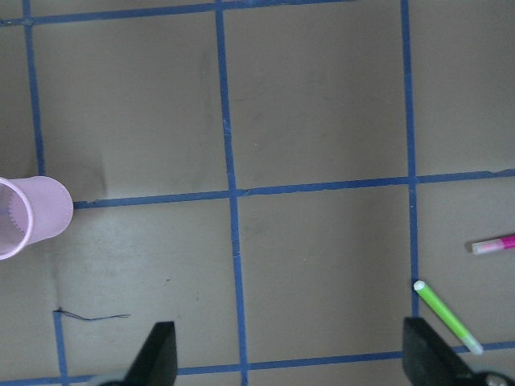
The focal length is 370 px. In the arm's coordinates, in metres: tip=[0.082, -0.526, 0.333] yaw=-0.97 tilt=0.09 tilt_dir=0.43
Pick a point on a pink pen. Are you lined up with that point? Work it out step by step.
Pink pen: pixel (484, 248)
Going straight down, the gripper lands at: (265, 231)
Gap right in the picture: about 0.291 m
Gap up in the picture: about -0.031 m
Picture right, in the arm's axes = (cos(yaw), sin(yaw)) = (cos(-0.97), sin(-0.97)) = (0.565, -0.825)
Picture up, in the arm's axes = (-sin(yaw), cos(yaw)) = (0.825, 0.565)
Move = gap right * picture right + gap up * picture up = 0.291 * (0.565, -0.825) + (-0.031) * (0.825, 0.565) = (0.139, -0.258) m
Target = tip + move = (0.082, -0.526) + (0.139, -0.258) = (0.221, -0.784) m
Length of the move = sqrt(0.139^2 + (-0.258)^2) = 0.293 m
Lined up (within 0.02 m)? 0.293 >= 0.02, so no
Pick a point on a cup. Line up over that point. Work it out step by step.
Cup: pixel (36, 204)
Going straight down, the gripper lands at: (265, 231)
Gap right in the picture: about -0.251 m
Gap up in the picture: about 0.047 m
Picture right, in the arm's axes = (cos(yaw), sin(yaw)) = (cos(-0.97), sin(-0.97)) = (0.565, -0.825)
Picture up, in the arm's axes = (-sin(yaw), cos(yaw)) = (0.825, 0.565)
Move = gap right * picture right + gap up * picture up = -0.251 * (0.565, -0.825) + 0.047 * (0.825, 0.565) = (-0.103, 0.234) m
Target = tip + move = (0.082, -0.526) + (-0.103, 0.234) = (-0.021, -0.292) m
Length of the move = sqrt((-0.103)^2 + 0.234^2) = 0.256 m
Lined up before the move (within 0.02 m)? 0.256 >= 0.02, so no
